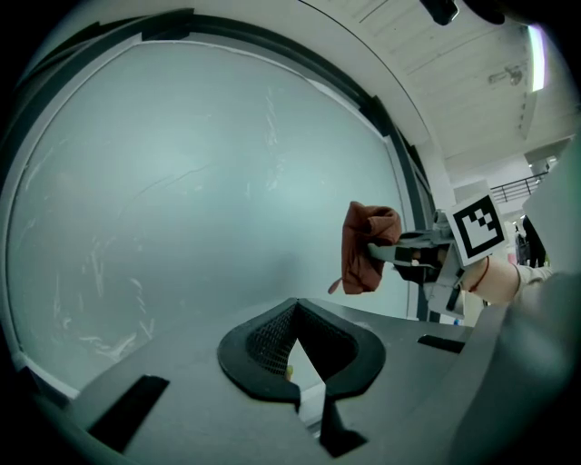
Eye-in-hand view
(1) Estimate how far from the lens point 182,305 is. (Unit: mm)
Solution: 171 mm.
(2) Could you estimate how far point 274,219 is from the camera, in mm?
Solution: 278 mm.
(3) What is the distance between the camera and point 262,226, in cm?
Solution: 26.4 cm.
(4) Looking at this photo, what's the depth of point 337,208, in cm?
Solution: 37.9 cm.
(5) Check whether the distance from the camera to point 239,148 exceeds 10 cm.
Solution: Yes.
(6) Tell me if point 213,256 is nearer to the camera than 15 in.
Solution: Yes.
